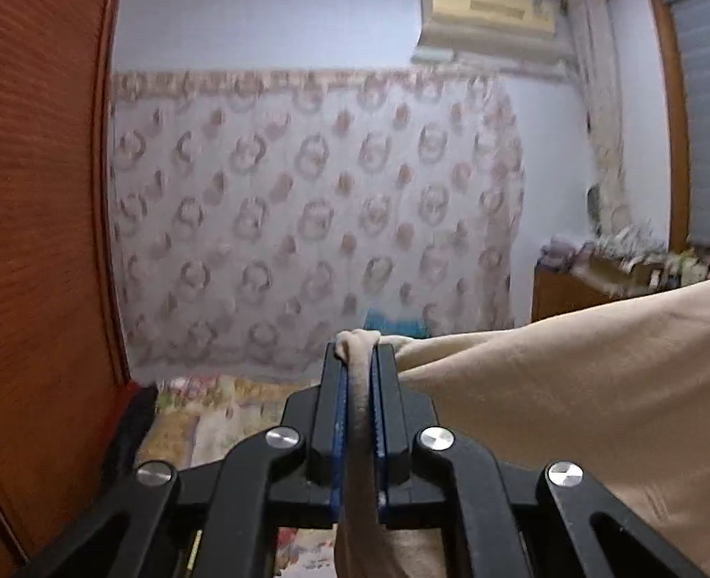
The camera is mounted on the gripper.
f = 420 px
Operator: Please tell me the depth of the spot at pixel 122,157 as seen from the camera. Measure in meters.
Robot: Around 1.820 m.
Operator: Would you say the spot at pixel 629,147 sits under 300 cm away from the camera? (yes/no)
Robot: Yes.
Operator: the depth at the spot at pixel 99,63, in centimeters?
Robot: Around 88.7 cm.
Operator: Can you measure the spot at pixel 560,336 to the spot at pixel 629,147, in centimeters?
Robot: Around 242.2 cm.
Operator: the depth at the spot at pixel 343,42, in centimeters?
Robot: Around 189.7 cm.
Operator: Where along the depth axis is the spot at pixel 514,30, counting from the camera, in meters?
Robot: Around 1.861 m.
